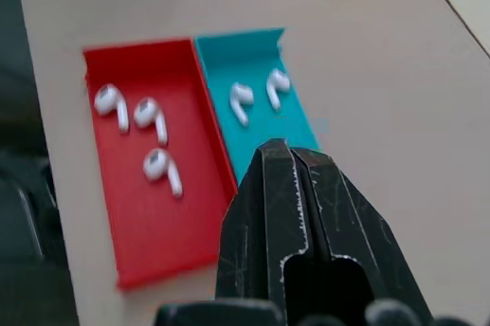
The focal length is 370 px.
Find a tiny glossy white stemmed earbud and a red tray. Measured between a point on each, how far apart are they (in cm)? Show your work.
Tiny glossy white stemmed earbud: at (159, 164), depth ~ 22.8 cm
Red tray: at (166, 235), depth ~ 21.7 cm
Offset across the image ~ 4.1 cm
Depth offset = 22.8 - 21.7 = 1.1 cm
Total distance = sqrt(offset across the image**2 + depth offset**2) = sqrt(4.1**2 + 1.1**2) = 4.2 cm
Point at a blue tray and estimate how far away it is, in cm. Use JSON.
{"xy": [244, 58], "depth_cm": 29.2}
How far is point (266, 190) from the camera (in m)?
0.07
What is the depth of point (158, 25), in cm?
29.5
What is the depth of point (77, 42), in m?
0.27
